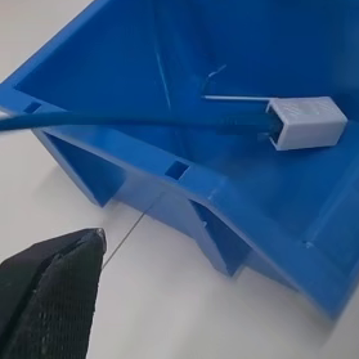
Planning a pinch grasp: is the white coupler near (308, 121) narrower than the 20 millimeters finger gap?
No
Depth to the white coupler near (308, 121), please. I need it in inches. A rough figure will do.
10 inches
